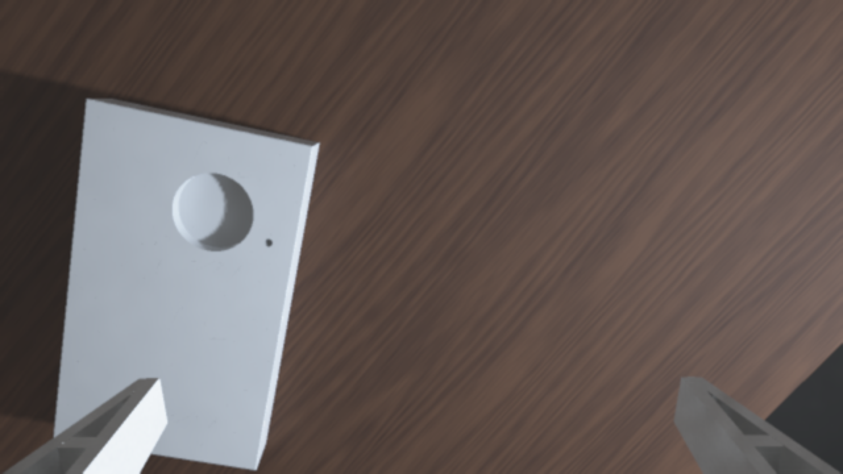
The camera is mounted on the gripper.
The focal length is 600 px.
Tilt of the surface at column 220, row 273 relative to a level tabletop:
0°
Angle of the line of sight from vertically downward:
13°
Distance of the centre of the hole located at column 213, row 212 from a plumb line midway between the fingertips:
0.097 metres
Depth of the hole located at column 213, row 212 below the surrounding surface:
0.009 metres
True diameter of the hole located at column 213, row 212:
0.041 metres
